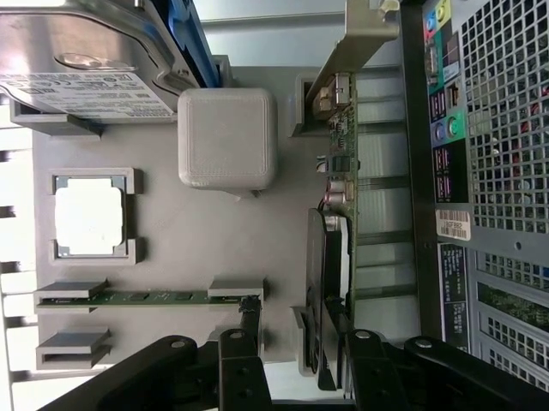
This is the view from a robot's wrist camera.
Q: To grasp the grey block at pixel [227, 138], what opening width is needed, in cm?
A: 2.8 cm
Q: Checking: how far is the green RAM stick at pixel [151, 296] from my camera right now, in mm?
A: 225 mm
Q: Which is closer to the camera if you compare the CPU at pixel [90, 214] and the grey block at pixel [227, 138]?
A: the grey block
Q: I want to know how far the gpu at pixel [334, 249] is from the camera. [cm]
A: 16.1 cm
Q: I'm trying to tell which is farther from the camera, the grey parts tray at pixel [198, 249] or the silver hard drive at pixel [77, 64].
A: the grey parts tray
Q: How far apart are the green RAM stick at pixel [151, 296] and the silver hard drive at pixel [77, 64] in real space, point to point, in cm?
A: 15.0 cm
